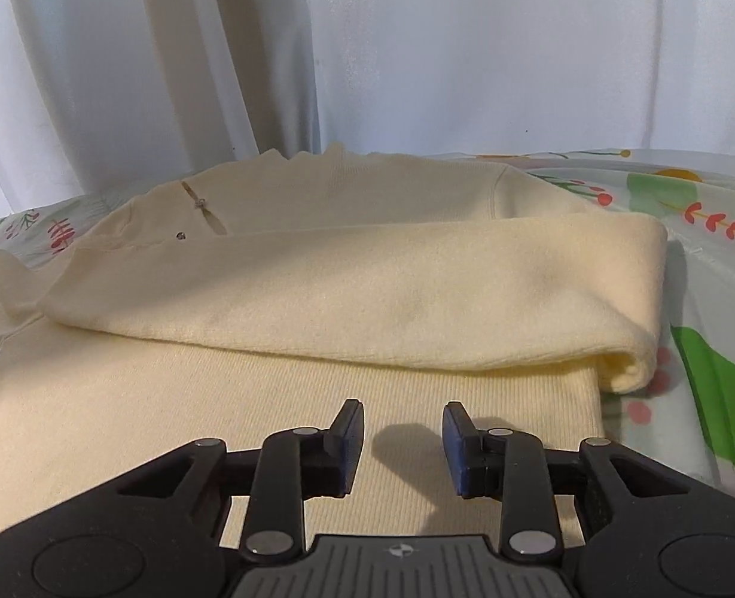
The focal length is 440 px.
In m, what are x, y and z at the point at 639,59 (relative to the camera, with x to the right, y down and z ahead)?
(0.244, -0.222, 0.320)

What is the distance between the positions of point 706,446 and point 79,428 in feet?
0.953

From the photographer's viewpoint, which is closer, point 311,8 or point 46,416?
point 46,416

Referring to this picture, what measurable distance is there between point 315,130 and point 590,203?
278mm

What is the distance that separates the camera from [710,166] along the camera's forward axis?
12.88 inches

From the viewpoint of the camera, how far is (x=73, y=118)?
427 mm

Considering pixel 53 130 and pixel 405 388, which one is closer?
pixel 405 388

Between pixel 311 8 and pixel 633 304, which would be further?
pixel 311 8

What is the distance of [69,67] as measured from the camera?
380 millimetres

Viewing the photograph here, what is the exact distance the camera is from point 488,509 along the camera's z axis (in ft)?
0.459

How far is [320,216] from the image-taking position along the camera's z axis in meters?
0.313

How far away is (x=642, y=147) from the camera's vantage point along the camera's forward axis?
0.380m

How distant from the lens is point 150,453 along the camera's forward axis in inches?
7.04

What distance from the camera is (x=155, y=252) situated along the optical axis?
319 millimetres

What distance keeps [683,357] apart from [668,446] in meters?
0.056

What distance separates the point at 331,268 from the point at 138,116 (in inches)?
13.26

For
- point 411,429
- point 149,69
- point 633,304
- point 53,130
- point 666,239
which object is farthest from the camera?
point 53,130

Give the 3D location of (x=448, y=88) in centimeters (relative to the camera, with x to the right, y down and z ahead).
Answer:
(7.2, -19.6, 38.9)

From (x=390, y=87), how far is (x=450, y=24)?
0.272ft

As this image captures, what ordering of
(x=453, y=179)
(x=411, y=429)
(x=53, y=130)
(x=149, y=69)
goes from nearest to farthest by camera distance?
(x=411, y=429), (x=453, y=179), (x=149, y=69), (x=53, y=130)

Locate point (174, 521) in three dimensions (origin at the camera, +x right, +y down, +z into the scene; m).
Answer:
(-0.030, 0.033, 0.059)

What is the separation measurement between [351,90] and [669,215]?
0.976 ft

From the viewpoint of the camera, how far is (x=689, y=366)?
170mm
